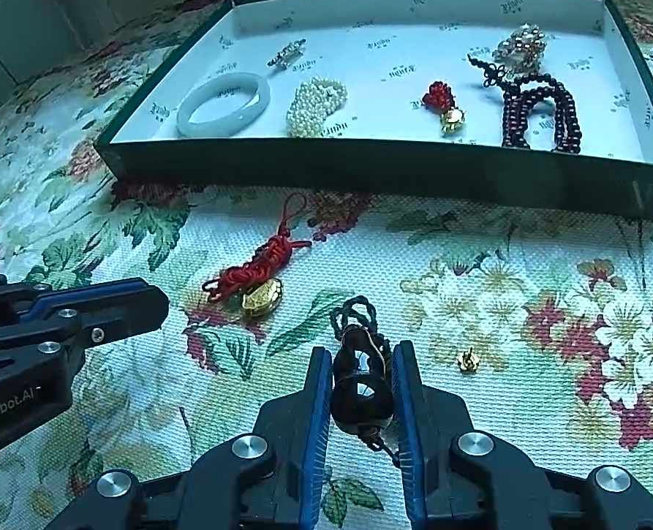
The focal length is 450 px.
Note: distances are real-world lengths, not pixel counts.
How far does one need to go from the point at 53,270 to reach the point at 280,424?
0.760 ft

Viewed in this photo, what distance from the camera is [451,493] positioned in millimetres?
70

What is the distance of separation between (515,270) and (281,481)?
0.14 m

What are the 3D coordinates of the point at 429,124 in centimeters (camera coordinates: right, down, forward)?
(5.8, -8.0, 24.3)

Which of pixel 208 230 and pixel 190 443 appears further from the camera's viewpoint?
pixel 208 230

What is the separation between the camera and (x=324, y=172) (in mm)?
219

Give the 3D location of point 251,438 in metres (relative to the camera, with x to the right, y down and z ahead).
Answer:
(-0.015, 0.034, 0.083)

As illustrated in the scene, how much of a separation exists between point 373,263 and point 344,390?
0.290 ft

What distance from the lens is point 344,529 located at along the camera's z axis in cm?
13.7

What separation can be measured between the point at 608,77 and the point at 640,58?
0.144 ft

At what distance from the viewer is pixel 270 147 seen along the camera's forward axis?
21.3 centimetres

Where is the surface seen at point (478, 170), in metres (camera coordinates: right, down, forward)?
(0.066, -0.041, 0.186)

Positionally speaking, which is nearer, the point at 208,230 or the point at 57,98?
the point at 208,230

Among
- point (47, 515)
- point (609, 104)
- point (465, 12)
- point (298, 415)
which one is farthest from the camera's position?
point (465, 12)

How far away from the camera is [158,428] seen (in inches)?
6.87

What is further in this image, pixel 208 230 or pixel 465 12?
pixel 465 12

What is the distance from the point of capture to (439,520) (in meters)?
0.07

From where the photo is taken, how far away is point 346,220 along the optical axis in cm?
21.7

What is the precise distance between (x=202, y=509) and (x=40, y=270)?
25.7 centimetres

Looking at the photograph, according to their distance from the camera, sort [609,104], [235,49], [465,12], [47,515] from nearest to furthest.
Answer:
[47,515] < [609,104] < [465,12] < [235,49]

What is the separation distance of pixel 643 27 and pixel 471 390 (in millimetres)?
398

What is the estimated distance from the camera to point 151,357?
0.20 m

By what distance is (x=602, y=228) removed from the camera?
17.9 centimetres
